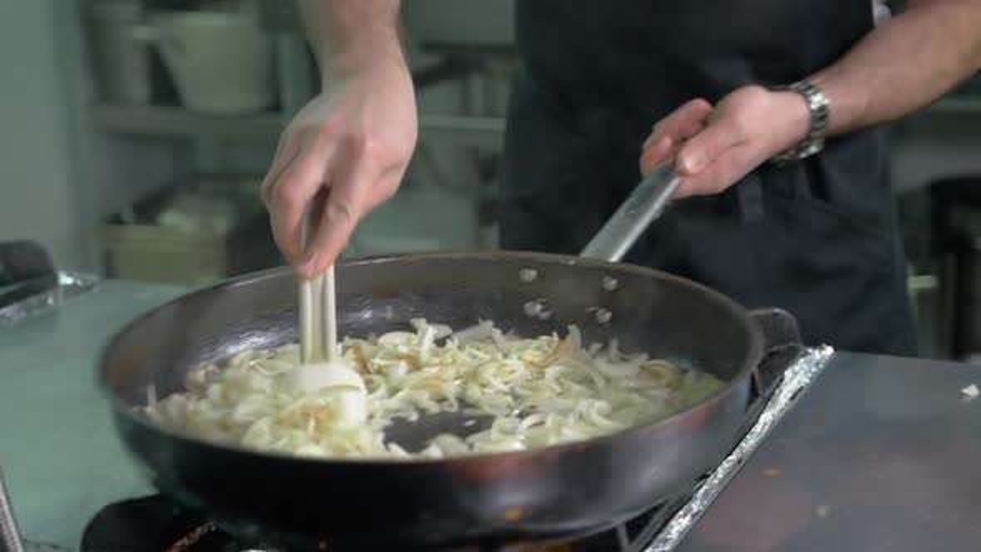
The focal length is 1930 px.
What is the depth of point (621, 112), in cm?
172.1
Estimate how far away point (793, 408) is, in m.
1.40
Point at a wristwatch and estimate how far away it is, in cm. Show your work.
Location: (817, 122)
Opposite edges: (802, 158), (813, 83)
Span in the image = sqrt((813 - 802)**2 + (158 - 83)**2) = 76 px
True span ~ 6.4 cm
Distance = focal length * true span / span in the image = 1930 * 6.4 / 76 = 162.5 cm
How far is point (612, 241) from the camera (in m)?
1.40
